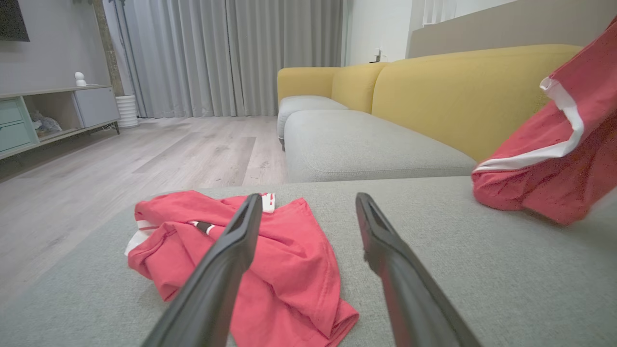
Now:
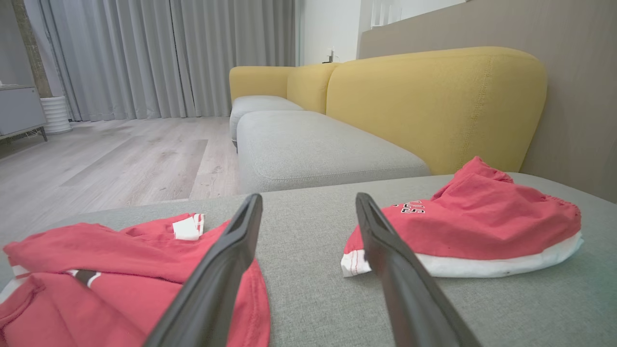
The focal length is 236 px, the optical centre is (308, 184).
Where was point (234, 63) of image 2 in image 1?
[282, 65]
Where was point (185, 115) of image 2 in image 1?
[235, 114]
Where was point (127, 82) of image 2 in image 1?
[186, 83]
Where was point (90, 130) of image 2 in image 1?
[155, 126]
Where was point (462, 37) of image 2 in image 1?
[523, 34]
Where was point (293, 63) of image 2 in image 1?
[338, 64]
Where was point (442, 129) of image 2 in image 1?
[498, 130]
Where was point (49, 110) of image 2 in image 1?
[122, 107]
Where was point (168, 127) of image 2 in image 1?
[221, 125]
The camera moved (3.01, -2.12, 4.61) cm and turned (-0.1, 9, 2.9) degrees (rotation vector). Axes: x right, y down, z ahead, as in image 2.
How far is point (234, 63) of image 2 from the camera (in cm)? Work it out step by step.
Same point in image 1: (282, 65)
Lens distortion: small
Corrected for the turn = (282, 65) rotated by (0.1, -9, -2.9) degrees = (237, 63)
Disparity in x = 237 - 234 = 3 px, too small to triangulate
Depth: about 320.0 cm
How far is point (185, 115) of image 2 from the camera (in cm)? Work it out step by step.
Same point in image 1: (235, 114)
Lens distortion: small
Corrected for the turn = (235, 114) rotated by (0.1, -9, -2.9) degrees = (188, 114)
Disparity in x = 188 - 185 = 3 px, too small to triangulate
Depth: about 326.5 cm
